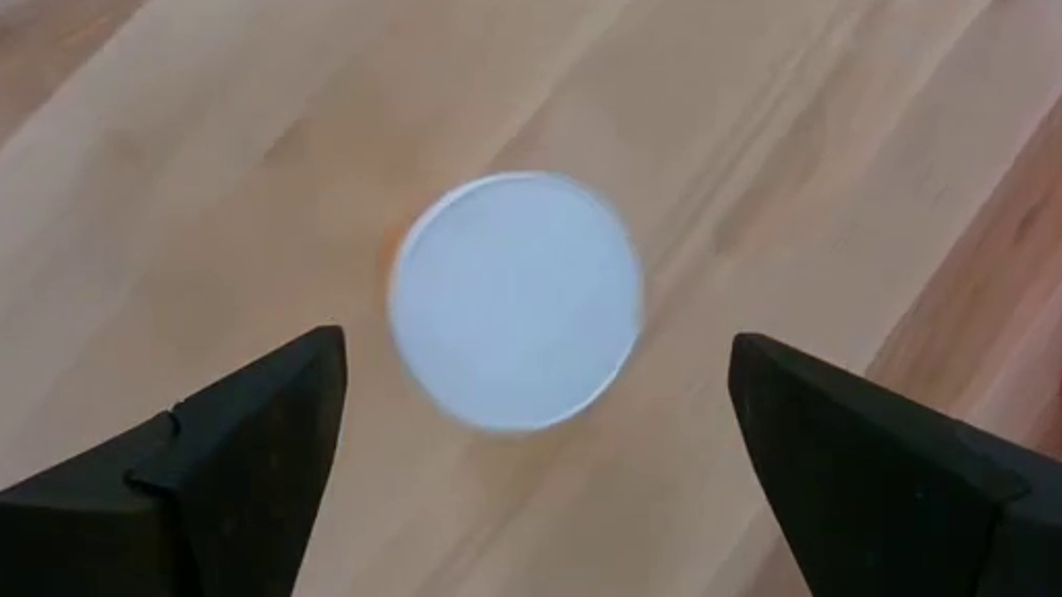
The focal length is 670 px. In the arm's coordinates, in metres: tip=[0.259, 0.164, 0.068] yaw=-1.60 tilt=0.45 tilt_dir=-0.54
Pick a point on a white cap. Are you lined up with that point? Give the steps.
White cap: at (513, 297)
Where the gripper would land: (536, 362)
Gap right in the picture ≈ -0.004 m
Gap up in the picture ≈ 0.011 m
Picture right, in the arm's axes = (cos(yaw), sin(yaw)) = (cos(-1.60), sin(-1.60)) = (-0.029, -1.000)
Picture up, in the arm's axes = (-sin(yaw), cos(yaw)) = (1.000, -0.029)
Move = gap right × picture right + gap up × picture up = -0.004 × (-0.029, -1.000) + 0.011 × (1.000, -0.029) = (0.011, 0.004) m
New position = tip + move = (0.259, 0.164) + (0.011, 0.004) = (0.270, 0.168) m
Length of the move = √(0.011² + 0.004²) = 0.012 m
Lined up (within 0.02 m)? 0.012 < 0.02, so yes
